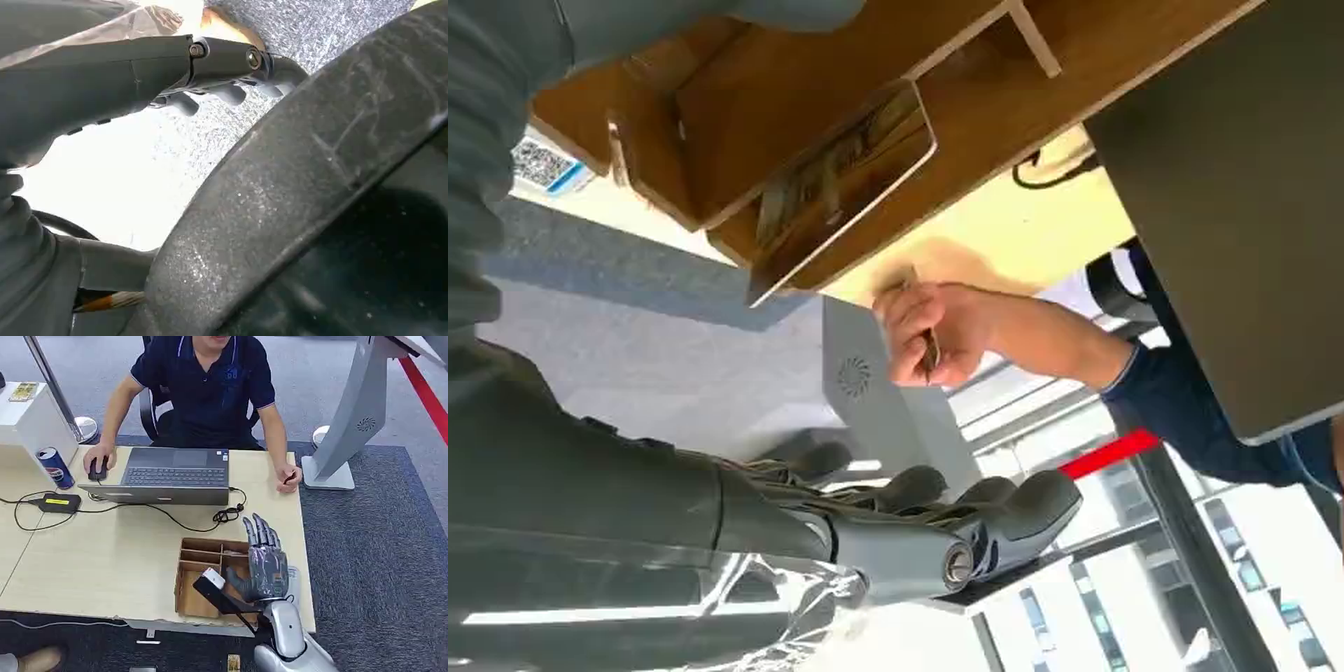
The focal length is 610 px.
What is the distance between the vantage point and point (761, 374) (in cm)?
248.7

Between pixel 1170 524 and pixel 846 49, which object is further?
pixel 1170 524

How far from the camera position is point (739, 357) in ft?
7.521

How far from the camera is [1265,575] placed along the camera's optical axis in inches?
114.49

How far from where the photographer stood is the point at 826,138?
0.153 m

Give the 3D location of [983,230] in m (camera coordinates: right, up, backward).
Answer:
(0.069, 0.084, -0.479)

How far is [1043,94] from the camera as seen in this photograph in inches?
6.03

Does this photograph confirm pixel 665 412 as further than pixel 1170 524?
No

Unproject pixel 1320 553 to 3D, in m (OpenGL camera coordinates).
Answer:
(2.022, -1.040, -2.801)

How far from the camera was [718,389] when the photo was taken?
8.218 ft

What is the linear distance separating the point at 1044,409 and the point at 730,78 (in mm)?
3682

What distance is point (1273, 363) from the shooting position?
0.657ft

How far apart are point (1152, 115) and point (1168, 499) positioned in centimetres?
328.4

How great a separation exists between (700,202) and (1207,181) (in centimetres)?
20.8

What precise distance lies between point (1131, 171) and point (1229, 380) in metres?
0.130

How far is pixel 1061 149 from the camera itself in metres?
0.411

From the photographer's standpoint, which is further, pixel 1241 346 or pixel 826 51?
pixel 1241 346

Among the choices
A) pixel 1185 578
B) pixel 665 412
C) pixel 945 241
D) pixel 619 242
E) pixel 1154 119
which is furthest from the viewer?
pixel 1185 578

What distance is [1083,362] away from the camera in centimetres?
66.4

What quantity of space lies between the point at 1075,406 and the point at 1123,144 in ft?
11.352

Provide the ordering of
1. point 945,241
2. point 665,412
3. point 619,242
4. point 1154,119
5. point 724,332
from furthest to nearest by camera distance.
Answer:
point 665,412
point 724,332
point 619,242
point 945,241
point 1154,119

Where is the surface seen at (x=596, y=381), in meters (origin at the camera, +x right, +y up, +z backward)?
(-1.027, -0.156, -2.092)

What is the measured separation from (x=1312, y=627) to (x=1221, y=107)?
3424mm
